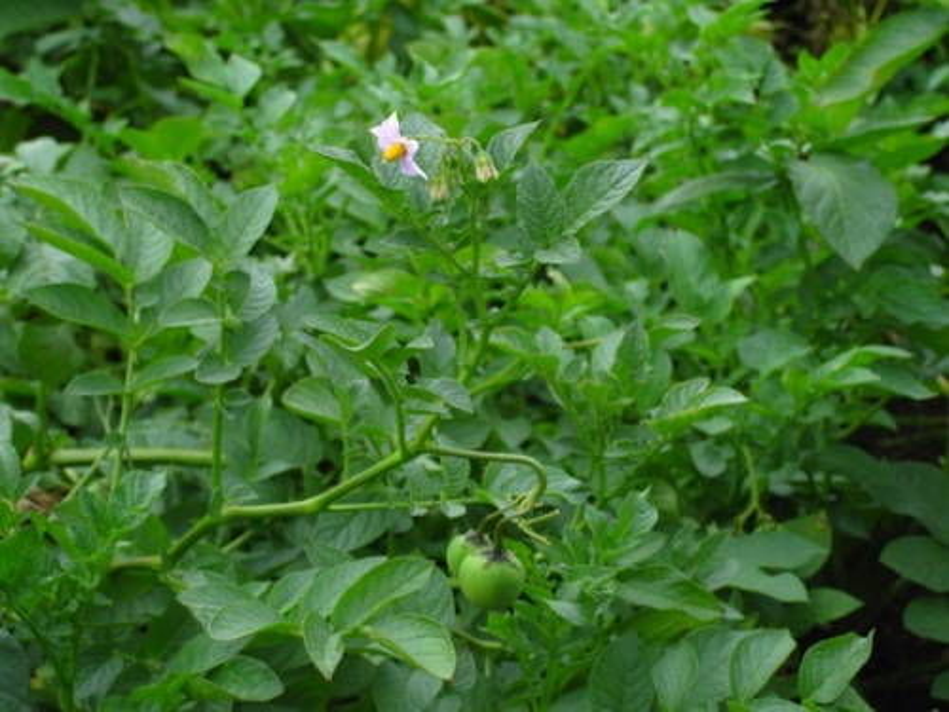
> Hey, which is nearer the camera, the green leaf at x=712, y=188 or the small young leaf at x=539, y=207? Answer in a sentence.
That's the small young leaf.
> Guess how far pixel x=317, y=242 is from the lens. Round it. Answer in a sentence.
It's roughly 110 centimeters from the lens.
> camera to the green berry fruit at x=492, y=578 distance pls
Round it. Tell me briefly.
76 centimeters from the camera.
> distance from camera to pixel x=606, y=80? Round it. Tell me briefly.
About 133 centimeters.
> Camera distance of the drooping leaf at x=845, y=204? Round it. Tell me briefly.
99 centimeters from the camera.
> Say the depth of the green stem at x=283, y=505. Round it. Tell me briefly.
Approximately 82 centimeters.
